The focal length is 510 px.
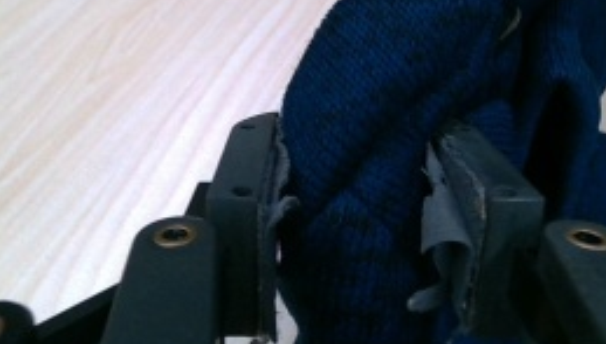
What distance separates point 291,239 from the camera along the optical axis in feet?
0.294

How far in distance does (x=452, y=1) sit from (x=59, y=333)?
0.253ft

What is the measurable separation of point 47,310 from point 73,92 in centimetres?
12.4

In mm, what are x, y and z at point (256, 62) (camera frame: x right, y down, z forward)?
(-27, -64, 292)

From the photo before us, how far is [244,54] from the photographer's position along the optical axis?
29.5 cm

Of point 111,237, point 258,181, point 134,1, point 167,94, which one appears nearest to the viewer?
point 258,181

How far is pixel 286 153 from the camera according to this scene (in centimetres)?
9.1

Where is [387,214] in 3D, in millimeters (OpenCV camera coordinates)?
(14, 7, 86)

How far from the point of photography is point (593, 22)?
0.460ft

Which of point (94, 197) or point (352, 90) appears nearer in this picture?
point (352, 90)

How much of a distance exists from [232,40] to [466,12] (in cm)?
23.1

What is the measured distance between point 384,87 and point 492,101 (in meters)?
0.030

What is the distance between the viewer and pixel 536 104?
11.7 centimetres

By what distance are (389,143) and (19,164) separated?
9.78 inches

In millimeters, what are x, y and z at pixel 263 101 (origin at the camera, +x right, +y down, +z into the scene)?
(-22, -39, 279)

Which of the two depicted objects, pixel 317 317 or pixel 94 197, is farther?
pixel 94 197

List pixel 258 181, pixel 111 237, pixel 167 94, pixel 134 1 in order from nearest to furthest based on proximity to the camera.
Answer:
1. pixel 258 181
2. pixel 111 237
3. pixel 167 94
4. pixel 134 1

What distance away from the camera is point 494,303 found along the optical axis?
0.076 m

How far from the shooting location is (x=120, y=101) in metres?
0.286

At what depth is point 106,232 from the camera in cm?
25.0

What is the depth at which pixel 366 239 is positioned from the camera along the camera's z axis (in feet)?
0.280

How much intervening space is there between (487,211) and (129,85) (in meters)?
0.260
